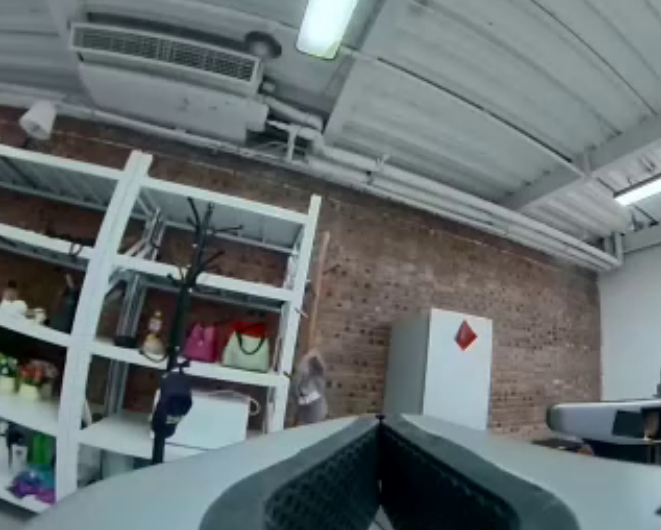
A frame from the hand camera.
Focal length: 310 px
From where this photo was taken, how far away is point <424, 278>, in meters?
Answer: 2.657 meters
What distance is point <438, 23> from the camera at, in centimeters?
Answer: 143.4 centimeters
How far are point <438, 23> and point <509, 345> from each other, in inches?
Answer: 109.9 inches
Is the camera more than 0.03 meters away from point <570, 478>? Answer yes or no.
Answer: Yes
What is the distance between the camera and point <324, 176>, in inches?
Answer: 98.0 inches
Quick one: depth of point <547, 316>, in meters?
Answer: 2.987 meters
